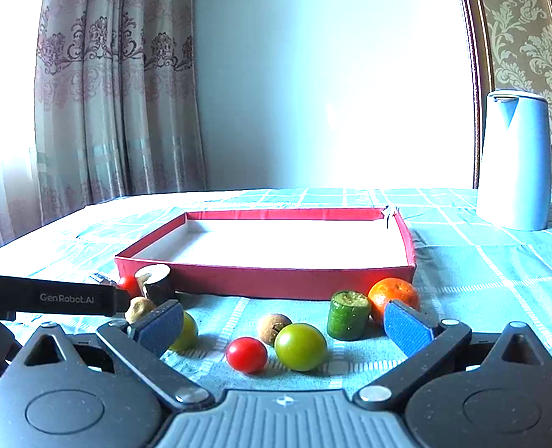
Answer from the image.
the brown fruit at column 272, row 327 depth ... 212 millimetres
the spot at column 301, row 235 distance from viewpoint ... 429 millimetres
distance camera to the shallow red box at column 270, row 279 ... 272 millimetres
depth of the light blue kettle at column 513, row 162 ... 381 millimetres
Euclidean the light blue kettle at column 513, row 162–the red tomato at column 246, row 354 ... 473 millimetres
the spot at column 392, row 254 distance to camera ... 346 millimetres
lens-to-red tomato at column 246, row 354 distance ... 187 millimetres
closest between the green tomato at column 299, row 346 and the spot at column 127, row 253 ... the green tomato at column 299, row 346
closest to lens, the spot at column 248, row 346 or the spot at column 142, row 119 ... the spot at column 248, row 346
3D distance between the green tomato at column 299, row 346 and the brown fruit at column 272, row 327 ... 34 millimetres
